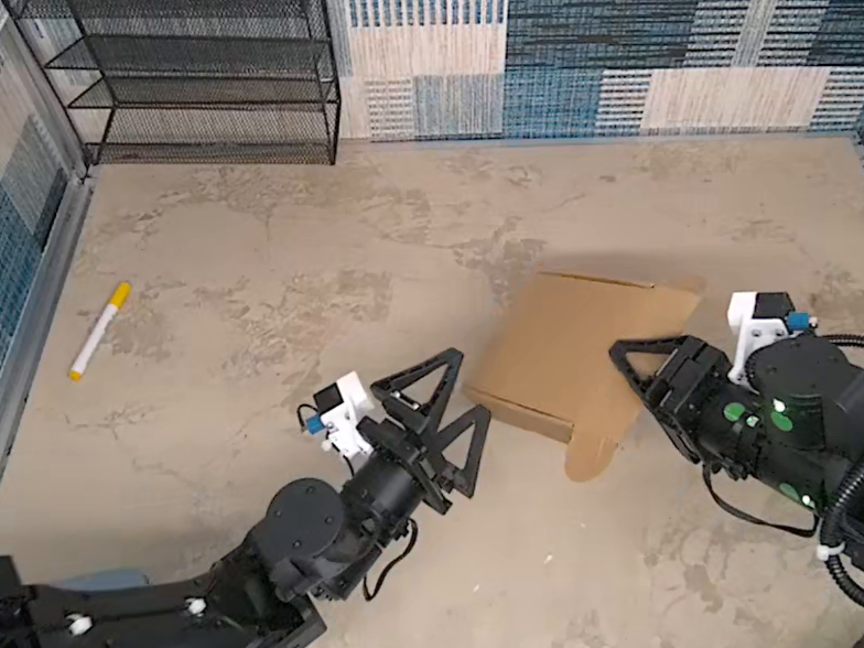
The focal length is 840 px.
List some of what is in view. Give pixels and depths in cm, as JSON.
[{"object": "black wire mesh shelf", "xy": [171, 38], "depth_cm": 112.6}]
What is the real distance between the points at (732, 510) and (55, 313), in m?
0.837
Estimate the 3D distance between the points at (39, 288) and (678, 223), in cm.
87.7
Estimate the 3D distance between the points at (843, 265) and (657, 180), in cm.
27.0
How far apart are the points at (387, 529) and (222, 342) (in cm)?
44.2
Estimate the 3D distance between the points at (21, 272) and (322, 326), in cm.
42.3
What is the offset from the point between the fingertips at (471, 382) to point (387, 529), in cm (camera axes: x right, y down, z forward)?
-6.9, 10.2, -7.8
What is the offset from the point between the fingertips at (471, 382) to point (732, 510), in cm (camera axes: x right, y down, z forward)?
19.1, 7.2, -12.2
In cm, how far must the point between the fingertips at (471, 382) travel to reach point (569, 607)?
27.5
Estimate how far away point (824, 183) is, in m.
1.205
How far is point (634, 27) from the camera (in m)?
1.143
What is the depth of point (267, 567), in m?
0.576
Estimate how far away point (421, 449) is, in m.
0.657
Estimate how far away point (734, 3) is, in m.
1.118
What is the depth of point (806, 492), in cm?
57.4
